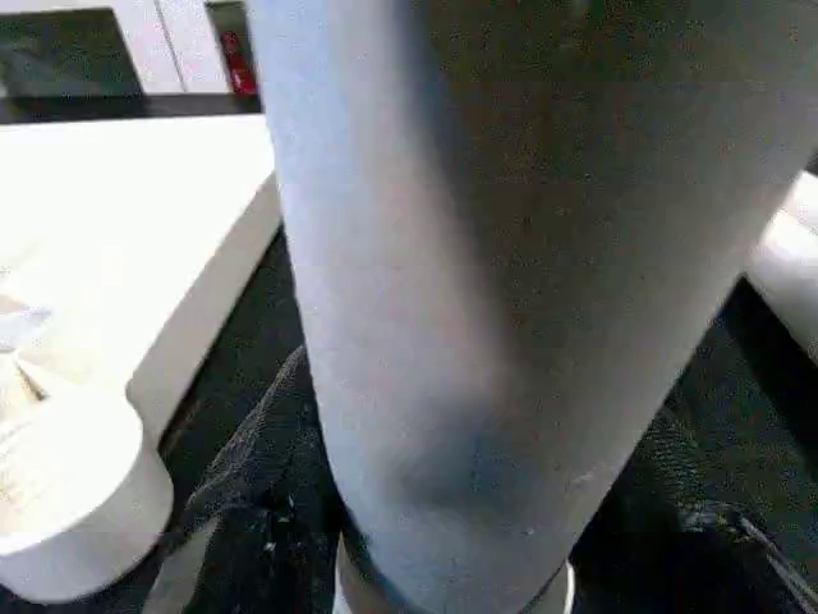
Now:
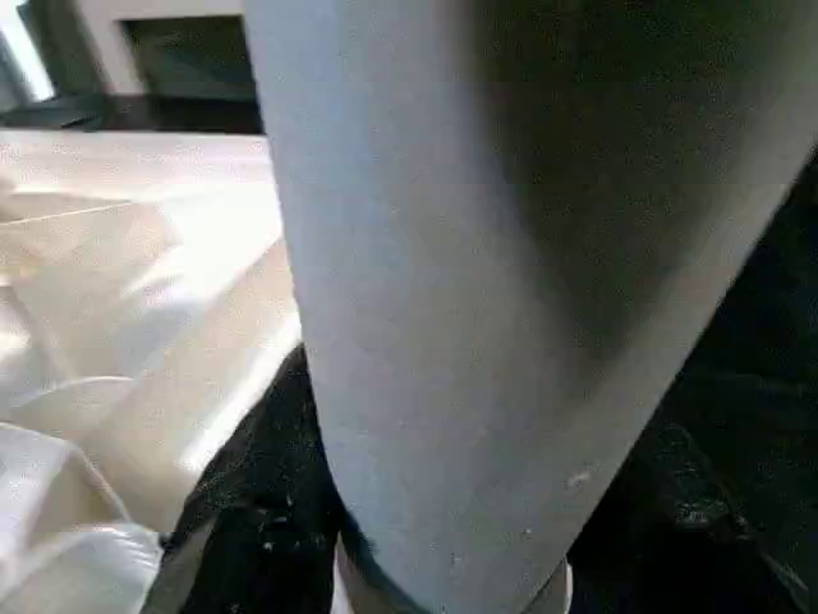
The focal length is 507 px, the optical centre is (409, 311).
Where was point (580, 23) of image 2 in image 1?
on the gripper
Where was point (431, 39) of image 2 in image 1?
out of view
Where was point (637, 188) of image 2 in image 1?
on the gripper
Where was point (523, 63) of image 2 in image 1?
on the gripper
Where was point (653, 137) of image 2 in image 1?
on the gripper
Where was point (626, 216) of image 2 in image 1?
on the gripper
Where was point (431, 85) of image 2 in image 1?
out of view
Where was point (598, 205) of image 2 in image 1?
on the gripper
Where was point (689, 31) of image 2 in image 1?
on the gripper
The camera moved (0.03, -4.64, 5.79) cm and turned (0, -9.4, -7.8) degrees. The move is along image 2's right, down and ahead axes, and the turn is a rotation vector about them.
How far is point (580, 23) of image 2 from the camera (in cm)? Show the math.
Same point in image 1: it moves with the camera, so can't triangulate
Estimated depth ≈ 3.2 cm
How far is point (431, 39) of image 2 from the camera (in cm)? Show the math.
Same point in image 1: out of view, so can't triangulate
Estimated depth ≈ 3.4 cm
